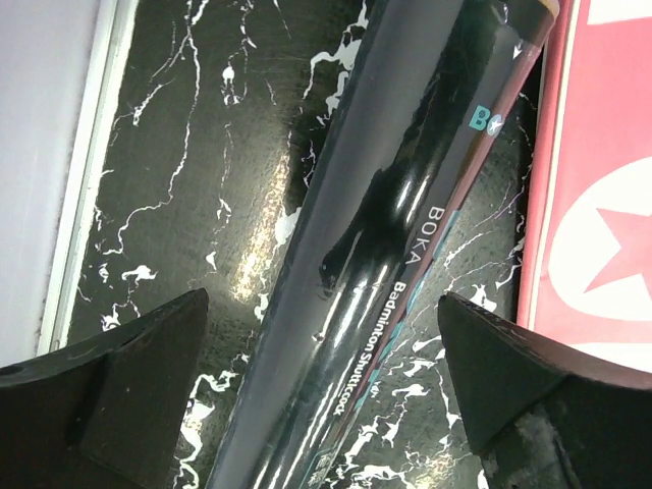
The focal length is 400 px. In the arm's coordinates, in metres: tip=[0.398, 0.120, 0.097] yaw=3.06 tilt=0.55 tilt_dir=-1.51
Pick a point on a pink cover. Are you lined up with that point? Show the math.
Pink cover: pixel (585, 297)
Spot straight below the gripper: (327, 277)
Gap right in the image ≈ 0.139 m
Gap up in the image ≈ -0.026 m
Image right, in the arm's axes = (cos(yaw), sin(yaw)) = (cos(3.06), sin(3.06)) = (-0.997, 0.082)
Image up, in the arm's axes = (-sin(yaw), cos(yaw)) = (-0.082, -0.997)
Move = gap right * image right + gap up * image up = 0.139 * (-0.997, 0.082) + (-0.026) * (-0.082, -0.997) = (-0.136, 0.037) m
Goal = tip + move = (0.398, 0.120) + (-0.136, 0.037) = (0.262, 0.157) m
Length of the move = sqrt((-0.136)^2 + 0.037^2) = 0.141 m
Lined up (within 0.02 m)? 0.141 >= 0.02, so no
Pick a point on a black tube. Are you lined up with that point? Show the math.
Black tube: pixel (442, 68)
Spot straight below the gripper: (327, 277)
Gap right in the image ≈ 0.039 m
Gap up in the image ≈ 0.082 m
Image right, in the arm's axes = (cos(yaw), sin(yaw)) = (cos(3.06), sin(3.06)) = (-0.997, 0.082)
Image up, in the arm's axes = (-sin(yaw), cos(yaw)) = (-0.082, -0.997)
Move = gap right * image right + gap up * image up = 0.039 * (-0.997, 0.082) + 0.082 * (-0.082, -0.997) = (-0.046, -0.079) m
Goal = tip + move = (0.398, 0.120) + (-0.046, -0.079) = (0.352, 0.041) m
Length of the move = sqrt((-0.046)^2 + (-0.079)^2) = 0.091 m
Lined up (within 0.02 m)? 0.091 >= 0.02, so no
